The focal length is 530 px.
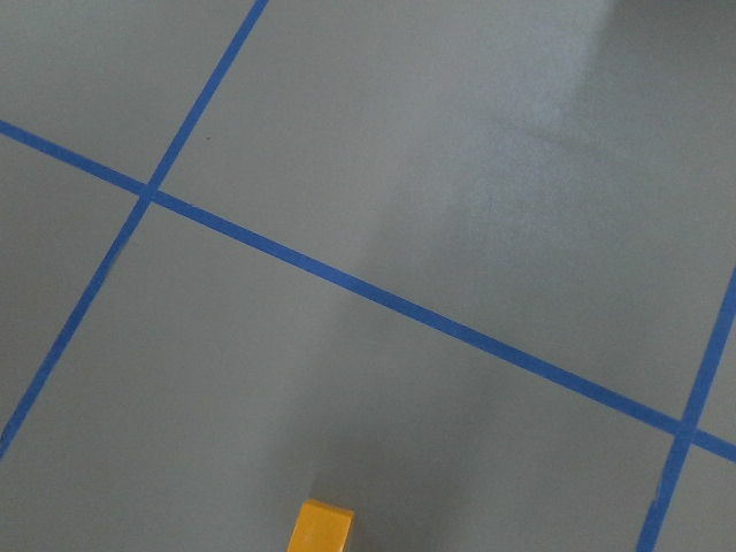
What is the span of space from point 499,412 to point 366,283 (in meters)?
0.121

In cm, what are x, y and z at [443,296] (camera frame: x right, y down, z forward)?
(5.0, 1.5, 36.0)

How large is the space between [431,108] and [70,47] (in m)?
0.297

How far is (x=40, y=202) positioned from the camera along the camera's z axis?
1.315 ft

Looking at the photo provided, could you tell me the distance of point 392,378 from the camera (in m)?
0.351

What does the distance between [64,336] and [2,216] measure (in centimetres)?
11.0

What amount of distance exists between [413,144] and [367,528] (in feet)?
0.857

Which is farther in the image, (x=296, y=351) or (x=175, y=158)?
(x=175, y=158)

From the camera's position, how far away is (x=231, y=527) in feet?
1.109

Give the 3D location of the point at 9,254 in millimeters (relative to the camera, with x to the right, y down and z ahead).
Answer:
(-267, -15, 393)

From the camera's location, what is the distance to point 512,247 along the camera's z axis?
14.32 inches

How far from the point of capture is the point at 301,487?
0.340 metres

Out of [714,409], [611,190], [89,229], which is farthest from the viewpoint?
[89,229]

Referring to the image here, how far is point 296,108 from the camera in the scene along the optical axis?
401 millimetres

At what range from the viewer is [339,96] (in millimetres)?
400

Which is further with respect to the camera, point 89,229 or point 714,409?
point 89,229

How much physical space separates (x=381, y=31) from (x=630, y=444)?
0.340 metres

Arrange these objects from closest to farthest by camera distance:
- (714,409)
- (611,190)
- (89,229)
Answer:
(714,409) < (611,190) < (89,229)

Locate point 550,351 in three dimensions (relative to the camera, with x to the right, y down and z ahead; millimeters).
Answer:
(118, 50, 347)

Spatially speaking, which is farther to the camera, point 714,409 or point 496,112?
point 496,112

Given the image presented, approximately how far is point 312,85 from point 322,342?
19.5 centimetres

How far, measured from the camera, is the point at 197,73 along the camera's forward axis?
415 millimetres

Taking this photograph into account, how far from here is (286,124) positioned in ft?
1.308
